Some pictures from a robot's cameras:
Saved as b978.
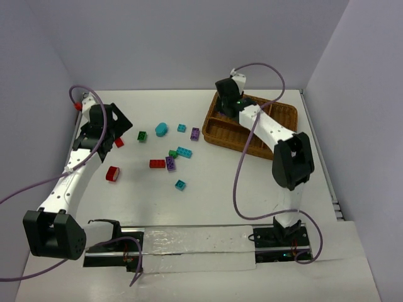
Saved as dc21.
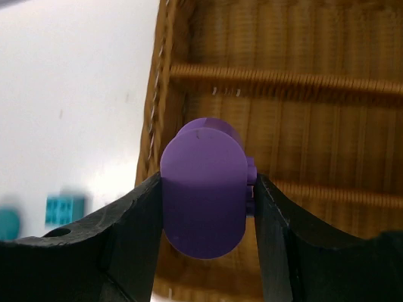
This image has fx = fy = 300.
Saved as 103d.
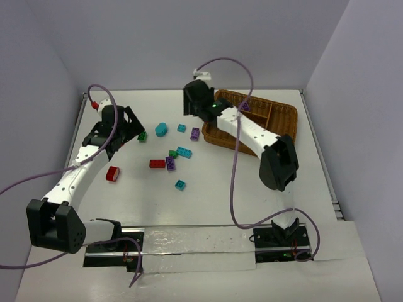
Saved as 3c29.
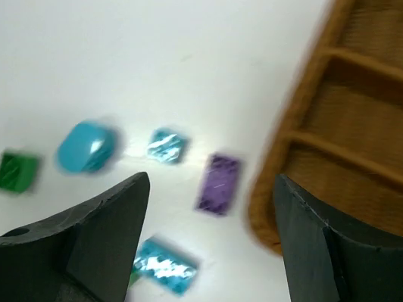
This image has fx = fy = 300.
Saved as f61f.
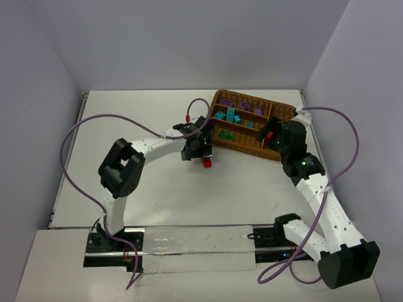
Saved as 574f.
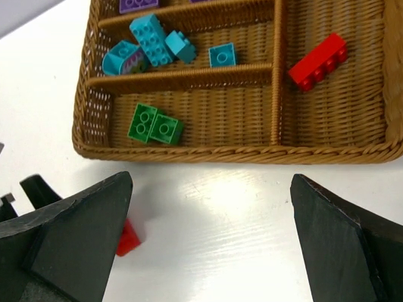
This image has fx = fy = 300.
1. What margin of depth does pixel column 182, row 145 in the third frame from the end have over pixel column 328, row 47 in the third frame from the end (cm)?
6
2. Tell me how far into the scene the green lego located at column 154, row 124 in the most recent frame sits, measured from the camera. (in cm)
38
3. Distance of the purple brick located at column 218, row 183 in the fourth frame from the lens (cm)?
31
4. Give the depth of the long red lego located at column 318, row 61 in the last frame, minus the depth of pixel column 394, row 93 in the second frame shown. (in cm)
8
